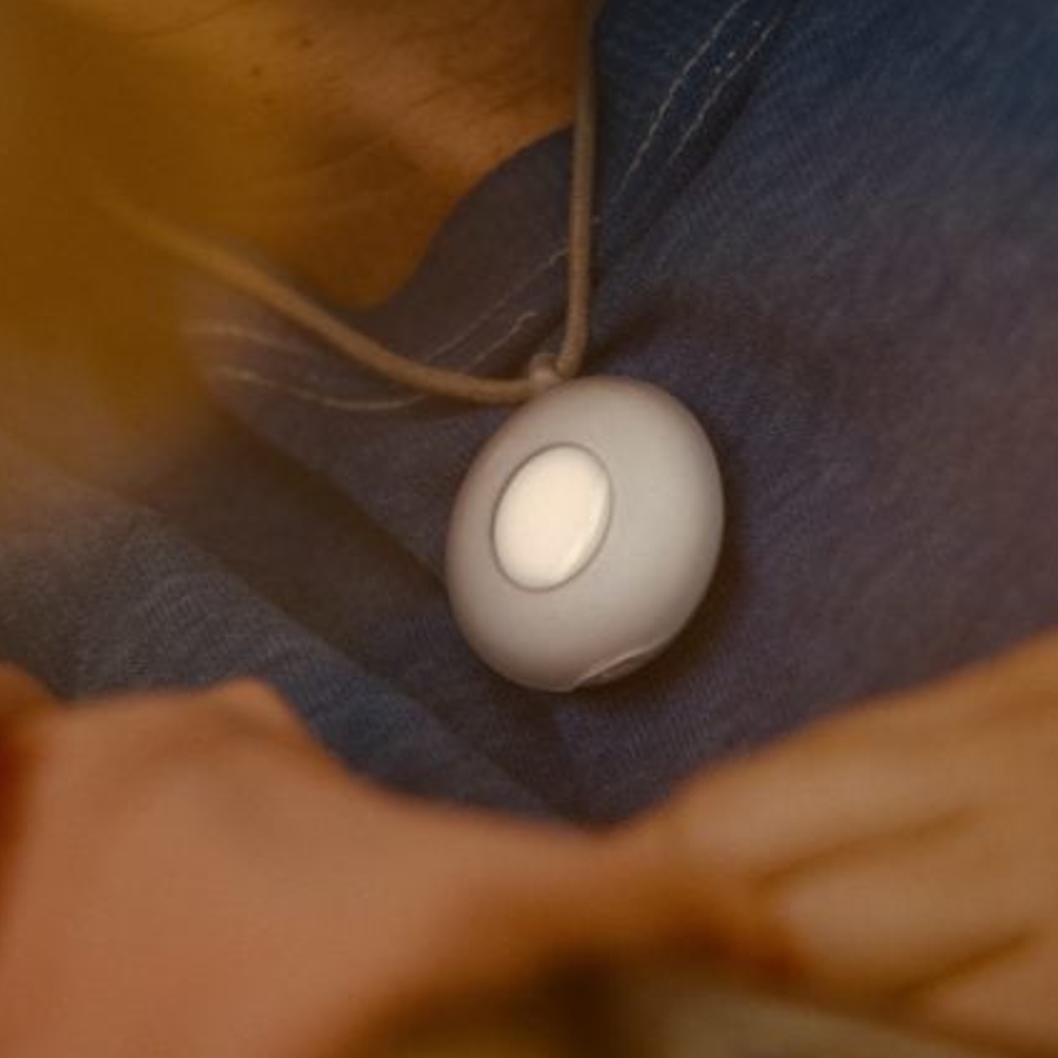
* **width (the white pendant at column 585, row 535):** 4 cm.
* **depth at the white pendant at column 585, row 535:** 22 cm.
